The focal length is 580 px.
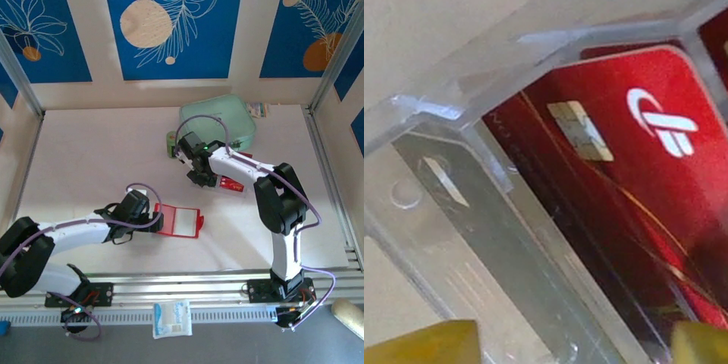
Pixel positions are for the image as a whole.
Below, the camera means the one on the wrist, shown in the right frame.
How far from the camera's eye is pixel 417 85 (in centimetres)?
12.1

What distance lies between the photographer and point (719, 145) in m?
0.07

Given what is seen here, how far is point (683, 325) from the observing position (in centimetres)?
8.9

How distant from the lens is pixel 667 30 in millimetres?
61

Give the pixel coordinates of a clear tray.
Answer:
(471, 214)

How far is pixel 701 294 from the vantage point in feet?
0.31

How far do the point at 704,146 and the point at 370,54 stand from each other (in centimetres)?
8.0

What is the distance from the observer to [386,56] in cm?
12.1

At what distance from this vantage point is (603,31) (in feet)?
0.23

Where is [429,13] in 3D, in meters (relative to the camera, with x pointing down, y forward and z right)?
(-0.036, 0.121, -0.025)

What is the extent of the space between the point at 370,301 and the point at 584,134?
0.08 m

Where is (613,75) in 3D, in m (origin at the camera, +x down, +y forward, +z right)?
(-0.013, 0.070, 0.008)

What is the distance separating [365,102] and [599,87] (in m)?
0.07

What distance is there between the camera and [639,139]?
0.248ft

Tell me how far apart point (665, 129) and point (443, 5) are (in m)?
0.07
